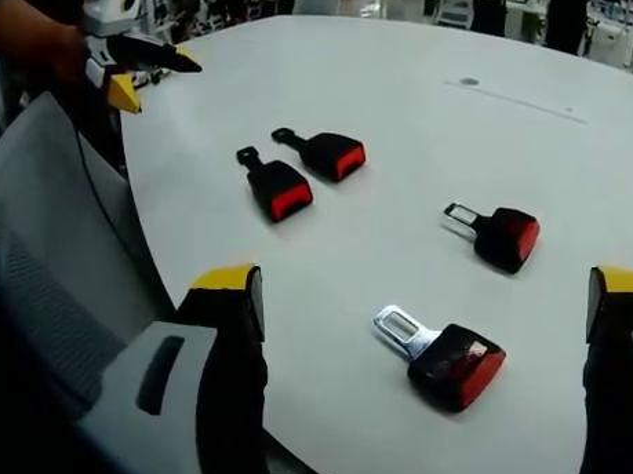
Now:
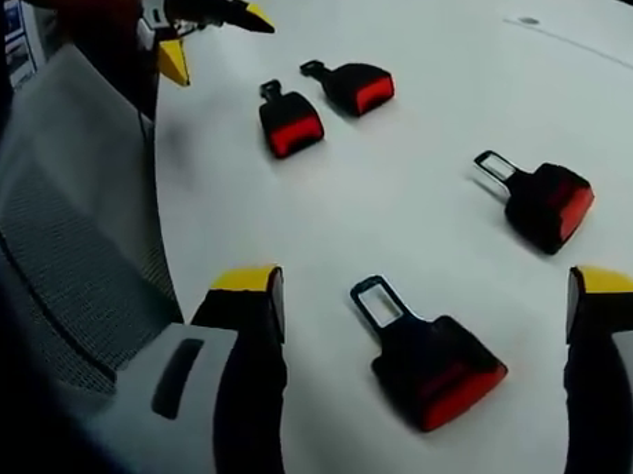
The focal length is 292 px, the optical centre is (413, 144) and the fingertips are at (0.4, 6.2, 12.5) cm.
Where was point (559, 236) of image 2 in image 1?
[519, 259]
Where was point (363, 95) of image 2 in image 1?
[342, 163]
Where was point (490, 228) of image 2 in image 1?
[463, 260]
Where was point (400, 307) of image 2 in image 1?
[415, 326]
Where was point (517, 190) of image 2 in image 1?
[482, 230]
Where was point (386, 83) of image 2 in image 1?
[359, 152]
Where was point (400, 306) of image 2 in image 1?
[415, 325]
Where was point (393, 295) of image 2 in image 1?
[407, 318]
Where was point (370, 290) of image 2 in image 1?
[388, 318]
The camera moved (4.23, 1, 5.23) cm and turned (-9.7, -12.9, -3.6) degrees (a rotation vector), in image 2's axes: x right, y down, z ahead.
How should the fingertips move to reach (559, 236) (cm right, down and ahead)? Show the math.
In image 1: (519, 259)
Lens distortion: too large to triangulate
Depth by eye ≈ 15.6 cm
Right of the camera ≈ 8.9 cm
Down from the camera ≈ 5.6 cm
From the fingertips = (right, down, depth) - fingertips = (8.9, 5.6, 15.6) - (0.4, 6.2, 12.5) = (8.5, -0.6, 3.1) cm
Would closing now pinch that exact spot? no
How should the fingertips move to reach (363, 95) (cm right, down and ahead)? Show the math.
In image 1: (342, 163)
Lens distortion: small
Corrected for the turn = (342, 163) rotated by (9.7, 12.9, 3.6) degrees = (410, 111)
Shift in x = 410 - 363 = 47 px
Pixels from centre = 410 - 413 = -3 px
Depth = (focal length × move right - pixels from centre × move ahead) / shift = (292 × 4.23 - (-3) × 5.23) / 47 = (1235.16 - (-15.69)) / 47 = 1250.85 / 47 = 26.6 cm
Right of the camera ≈ -4.7 cm
Down from the camera ≈ -4.6 cm
From the fingertips = (right, down, depth) - fingertips = (-4.7, -4.6, 26.6) - (0.4, 6.2, 12.5) = (-5.1, -10.8, 14.1) cm
Would closing now pinch that exact spot? no
